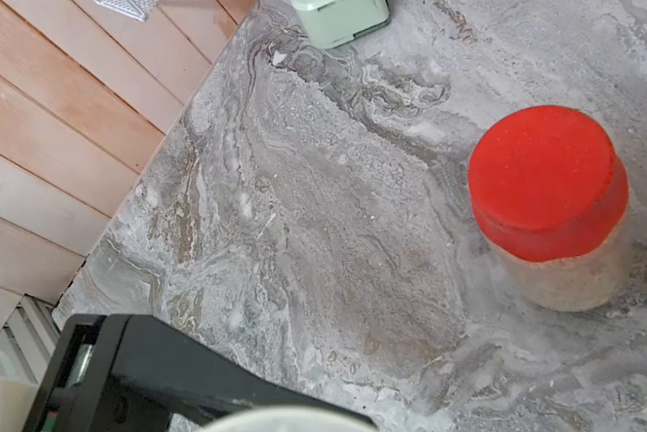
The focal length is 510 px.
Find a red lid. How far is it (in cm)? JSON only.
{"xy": [547, 175], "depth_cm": 24.2}
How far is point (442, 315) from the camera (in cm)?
37.7
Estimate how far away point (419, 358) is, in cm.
37.3
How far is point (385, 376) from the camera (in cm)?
38.1
